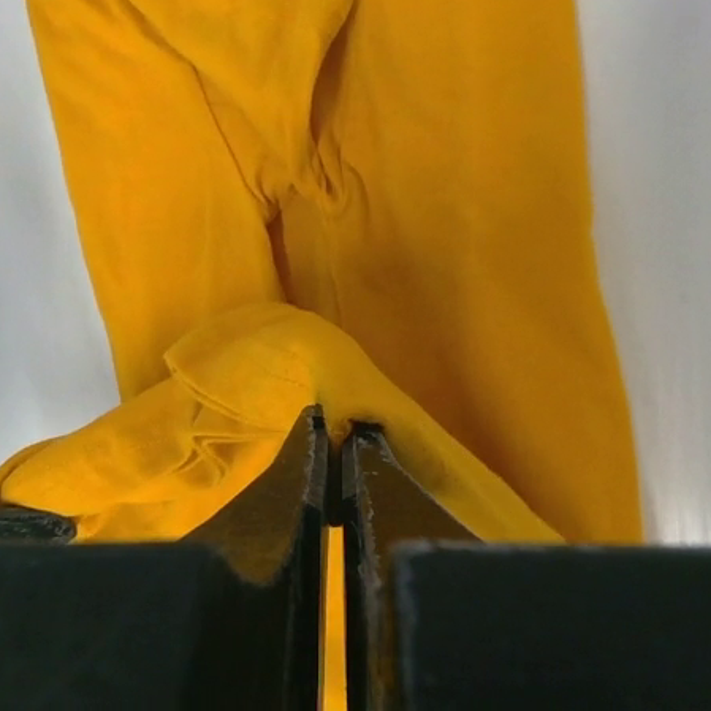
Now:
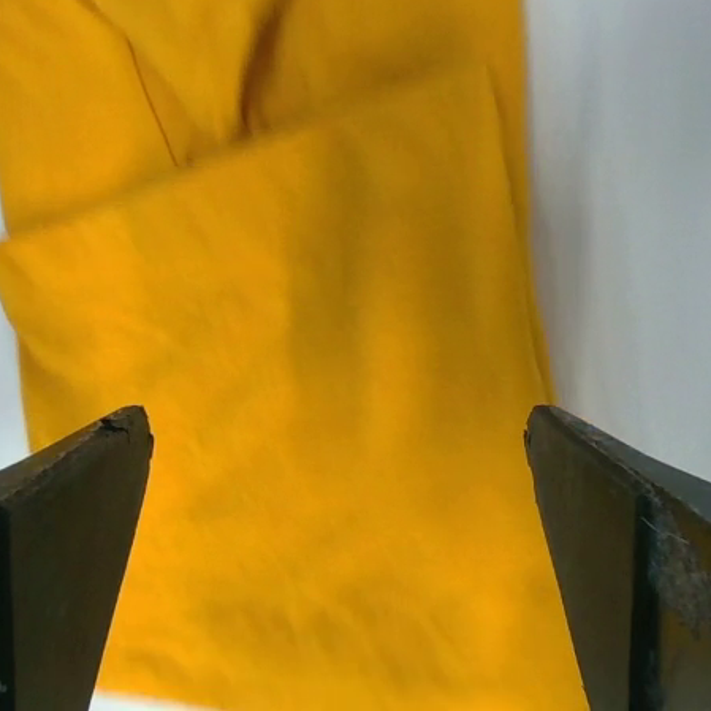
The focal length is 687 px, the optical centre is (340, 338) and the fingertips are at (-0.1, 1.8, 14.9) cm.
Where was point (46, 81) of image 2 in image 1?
[118, 113]
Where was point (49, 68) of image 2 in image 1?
[121, 101]
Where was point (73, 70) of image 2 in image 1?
[144, 101]
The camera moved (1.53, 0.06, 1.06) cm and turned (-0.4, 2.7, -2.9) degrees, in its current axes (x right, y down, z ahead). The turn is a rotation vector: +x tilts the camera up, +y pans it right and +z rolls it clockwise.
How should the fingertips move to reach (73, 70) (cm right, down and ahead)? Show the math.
Same point in image 1: (144, 101)
Lens distortion: small
Without the rotation = (144, 101) rotated by (0.4, -2.7, 2.9) degrees = (121, 82)
Parallax in x = 121 - 73 = 48 px
Pixels from centre = 121 - 340 = -219 px
Depth = (focal length * move right - pixels from centre * move ahead) / parallax = (687 * 1.53 - (-219) * 1.06) / 48 = (1051.11 - (-232.14)) / 48 = 1283.25 / 48 = 26.7 cm
Right of the camera = (x - centre x) * depth / focal length = (73 - 340) * 26.7 / 687 = -10.4 cm
Down from the camera = (y - centre y) * depth / focal length = (70 - 338) * 26.7 / 687 = -10.4 cm
From the fingertips = (right, down, depth) - fingertips = (-10.4, -10.4, 26.7) - (-0.1, 1.8, 14.9) = (-10.3, -12.2, 11.8) cm
Between the fingers? no
